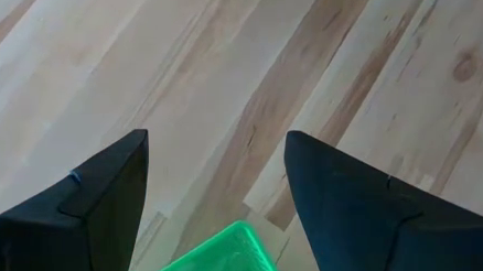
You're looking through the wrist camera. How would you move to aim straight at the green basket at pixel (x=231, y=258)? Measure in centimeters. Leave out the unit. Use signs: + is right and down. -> 2.3, 18.7
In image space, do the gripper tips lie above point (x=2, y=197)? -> yes
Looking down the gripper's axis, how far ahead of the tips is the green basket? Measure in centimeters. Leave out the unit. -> 13.8
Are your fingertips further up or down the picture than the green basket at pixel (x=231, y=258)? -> up
